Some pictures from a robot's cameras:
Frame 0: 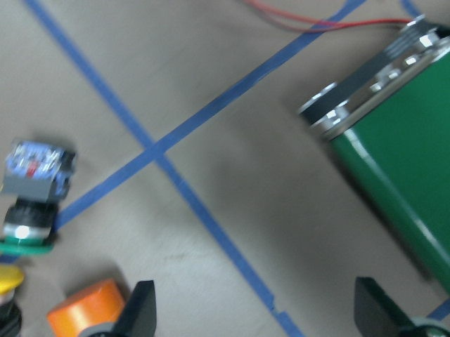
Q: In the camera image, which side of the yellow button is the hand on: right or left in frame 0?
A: right
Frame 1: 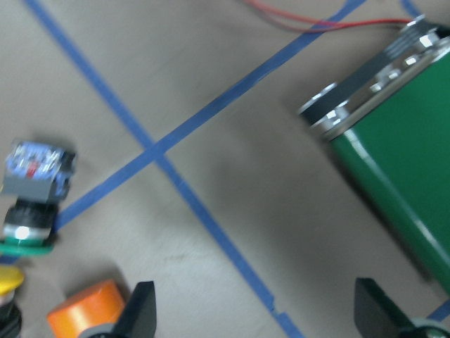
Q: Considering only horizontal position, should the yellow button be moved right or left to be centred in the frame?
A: right
